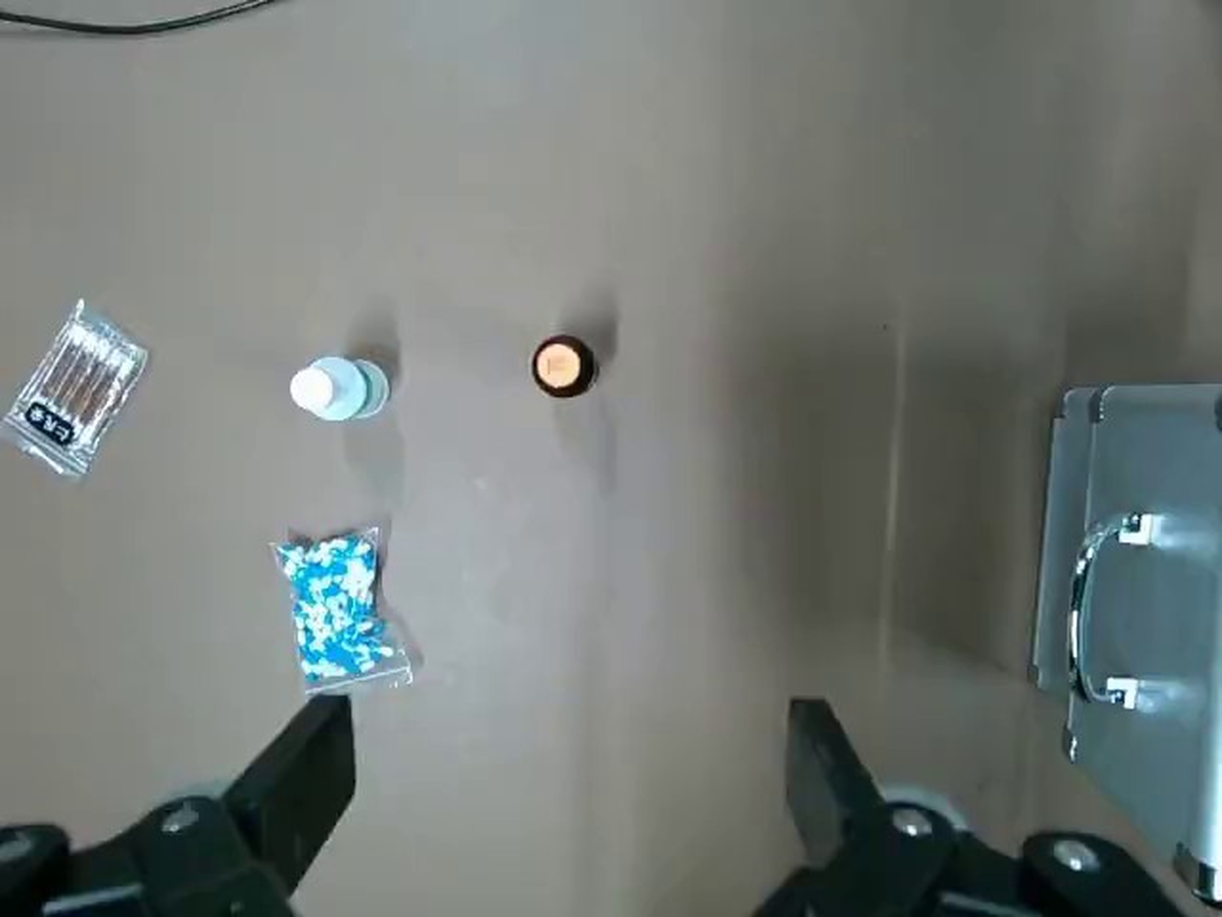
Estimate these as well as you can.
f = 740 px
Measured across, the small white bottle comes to 44 mm.
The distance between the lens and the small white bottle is 517 mm.
